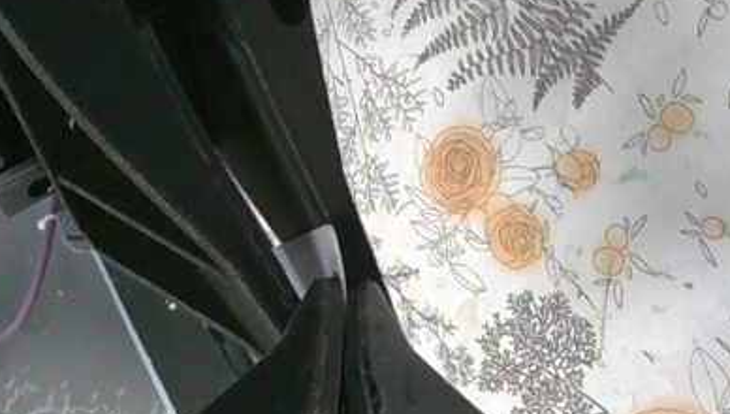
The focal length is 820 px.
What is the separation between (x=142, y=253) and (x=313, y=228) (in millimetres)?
47

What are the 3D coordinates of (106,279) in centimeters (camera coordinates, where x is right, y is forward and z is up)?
(-17.3, 54.2, -4.8)

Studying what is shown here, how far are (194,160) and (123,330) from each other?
417 millimetres

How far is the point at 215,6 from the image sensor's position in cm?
14.2

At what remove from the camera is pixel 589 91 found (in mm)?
330

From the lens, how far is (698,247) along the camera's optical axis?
0.301m

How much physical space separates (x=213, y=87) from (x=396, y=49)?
0.815 ft

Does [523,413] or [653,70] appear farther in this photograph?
[523,413]

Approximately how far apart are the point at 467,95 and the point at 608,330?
120 millimetres

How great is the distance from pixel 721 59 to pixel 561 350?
0.129 metres

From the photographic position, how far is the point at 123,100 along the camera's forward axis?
0.136 metres

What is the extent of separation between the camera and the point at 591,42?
12.99 inches

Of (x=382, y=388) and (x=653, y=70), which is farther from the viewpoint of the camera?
(x=653, y=70)

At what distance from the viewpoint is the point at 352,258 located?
0.157m

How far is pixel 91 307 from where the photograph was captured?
1.815ft

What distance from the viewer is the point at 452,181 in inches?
14.65

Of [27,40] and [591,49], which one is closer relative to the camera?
[27,40]

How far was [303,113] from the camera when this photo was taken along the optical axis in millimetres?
151

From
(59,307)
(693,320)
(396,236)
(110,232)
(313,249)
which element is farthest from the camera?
(59,307)

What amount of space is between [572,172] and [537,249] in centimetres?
3.6

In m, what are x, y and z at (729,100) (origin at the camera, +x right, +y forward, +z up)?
(0.132, 0.296, 0.039)

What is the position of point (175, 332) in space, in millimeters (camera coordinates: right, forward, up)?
(-115, 493, -76)

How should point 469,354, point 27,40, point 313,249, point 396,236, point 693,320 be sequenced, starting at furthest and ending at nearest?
point 396,236
point 469,354
point 693,320
point 313,249
point 27,40
